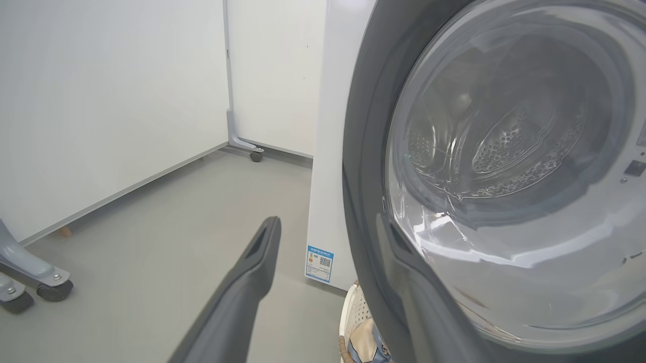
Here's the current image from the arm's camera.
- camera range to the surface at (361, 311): 0.52 meters.
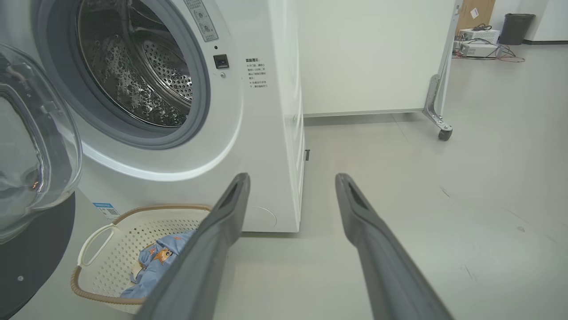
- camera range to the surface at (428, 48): 0.85 meters.
